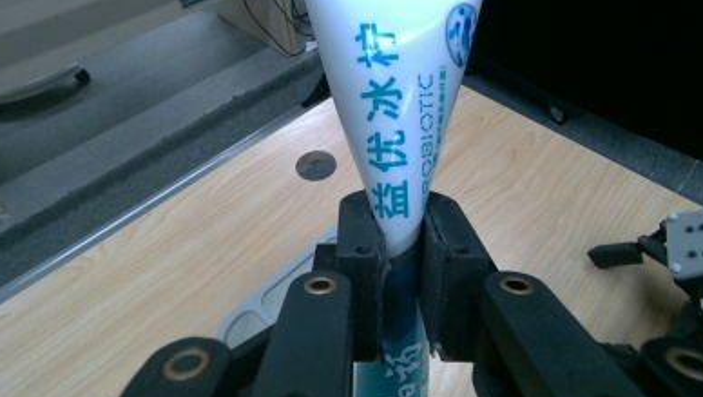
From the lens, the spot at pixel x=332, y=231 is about 41.4 centimetres away.
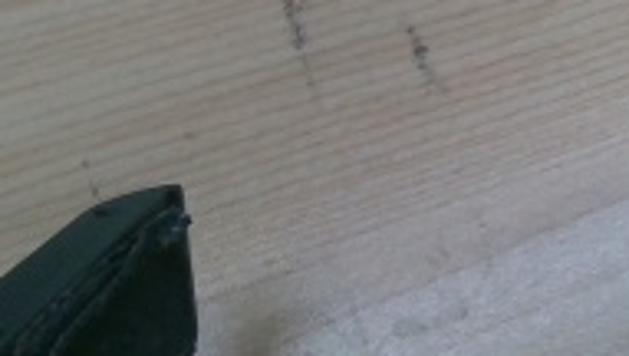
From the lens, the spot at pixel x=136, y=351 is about 8.1 centimetres away.
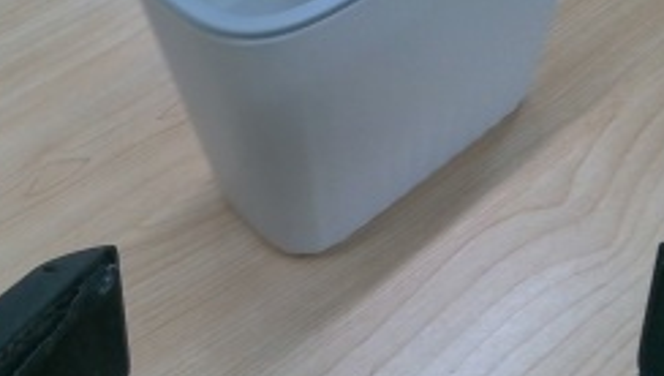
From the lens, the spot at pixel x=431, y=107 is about 21.1 centimetres away.
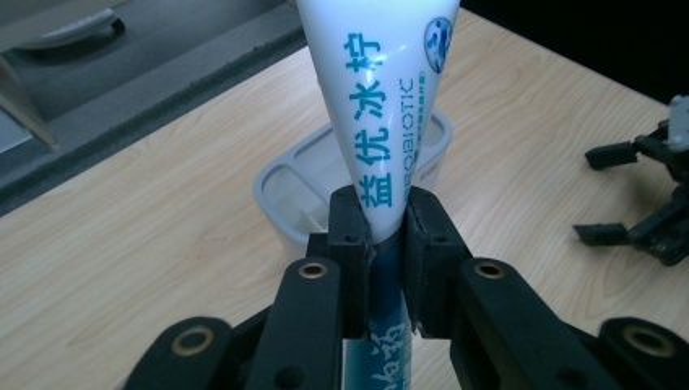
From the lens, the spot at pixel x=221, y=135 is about 42.3 centimetres away.
